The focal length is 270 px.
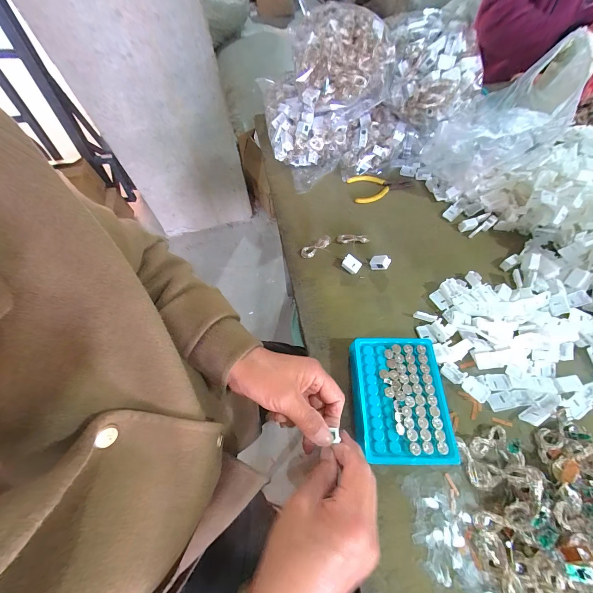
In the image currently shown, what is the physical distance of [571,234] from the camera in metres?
0.392

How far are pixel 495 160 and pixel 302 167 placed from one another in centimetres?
30.3

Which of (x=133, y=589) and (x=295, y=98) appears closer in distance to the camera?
(x=133, y=589)

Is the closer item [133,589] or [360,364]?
[133,589]

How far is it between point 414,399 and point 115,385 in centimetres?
28.7

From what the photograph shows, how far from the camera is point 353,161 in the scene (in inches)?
19.27

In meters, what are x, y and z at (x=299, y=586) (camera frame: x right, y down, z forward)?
(0.002, 0.189, 0.174)

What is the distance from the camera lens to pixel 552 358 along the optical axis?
33.7 cm

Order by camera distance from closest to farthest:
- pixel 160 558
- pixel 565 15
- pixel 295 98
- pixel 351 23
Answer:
pixel 160 558 → pixel 351 23 → pixel 295 98 → pixel 565 15

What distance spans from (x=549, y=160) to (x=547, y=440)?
0.378m

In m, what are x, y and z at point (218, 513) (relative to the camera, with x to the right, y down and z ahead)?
(-0.091, 0.255, 0.314)

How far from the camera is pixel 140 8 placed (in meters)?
0.631

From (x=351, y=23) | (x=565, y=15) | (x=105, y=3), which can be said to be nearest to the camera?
(x=351, y=23)

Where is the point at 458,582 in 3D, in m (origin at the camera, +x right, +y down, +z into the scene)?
(0.152, 0.269, 0.252)

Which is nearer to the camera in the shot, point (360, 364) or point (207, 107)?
point (360, 364)

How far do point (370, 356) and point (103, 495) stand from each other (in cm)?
26.8

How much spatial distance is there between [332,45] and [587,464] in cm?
57.7

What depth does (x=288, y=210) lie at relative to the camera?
1.572 feet

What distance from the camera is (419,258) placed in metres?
0.430

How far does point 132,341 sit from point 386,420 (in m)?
0.260

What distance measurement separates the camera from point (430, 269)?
0.420 meters

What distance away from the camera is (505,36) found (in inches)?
27.61

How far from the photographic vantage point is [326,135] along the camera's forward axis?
469mm
